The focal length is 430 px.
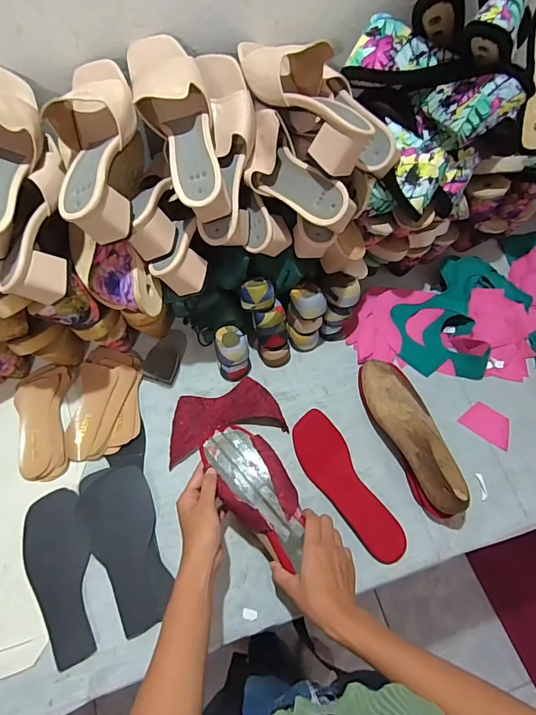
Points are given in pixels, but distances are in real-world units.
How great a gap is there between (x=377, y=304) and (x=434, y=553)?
15.95 inches

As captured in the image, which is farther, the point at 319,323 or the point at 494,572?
the point at 494,572

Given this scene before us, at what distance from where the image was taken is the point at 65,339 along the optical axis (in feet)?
2.126

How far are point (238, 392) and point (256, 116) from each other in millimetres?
390

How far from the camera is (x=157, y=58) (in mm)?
530

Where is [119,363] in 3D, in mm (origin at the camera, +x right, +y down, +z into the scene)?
(-247, 10, 714)

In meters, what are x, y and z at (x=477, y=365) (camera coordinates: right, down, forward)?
(0.349, 0.014, 0.715)

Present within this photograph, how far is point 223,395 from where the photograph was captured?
690mm

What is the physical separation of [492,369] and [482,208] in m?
0.265

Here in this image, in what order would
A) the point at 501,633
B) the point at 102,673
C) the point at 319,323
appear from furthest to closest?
1. the point at 501,633
2. the point at 319,323
3. the point at 102,673

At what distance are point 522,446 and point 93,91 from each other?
762 mm

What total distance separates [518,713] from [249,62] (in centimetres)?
72.0

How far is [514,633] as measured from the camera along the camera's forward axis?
119.9 cm

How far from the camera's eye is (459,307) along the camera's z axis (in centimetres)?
73.7

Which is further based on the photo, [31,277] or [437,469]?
[437,469]

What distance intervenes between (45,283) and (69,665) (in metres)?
0.468

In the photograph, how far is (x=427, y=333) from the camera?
0.739m

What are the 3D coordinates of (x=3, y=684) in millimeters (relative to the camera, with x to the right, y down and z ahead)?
(-323, 399, 522)

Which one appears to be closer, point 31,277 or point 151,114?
point 31,277

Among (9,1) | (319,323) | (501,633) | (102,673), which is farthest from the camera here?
(501,633)

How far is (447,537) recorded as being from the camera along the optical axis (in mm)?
610

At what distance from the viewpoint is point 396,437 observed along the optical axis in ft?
2.024

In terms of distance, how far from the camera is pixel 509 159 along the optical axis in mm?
616
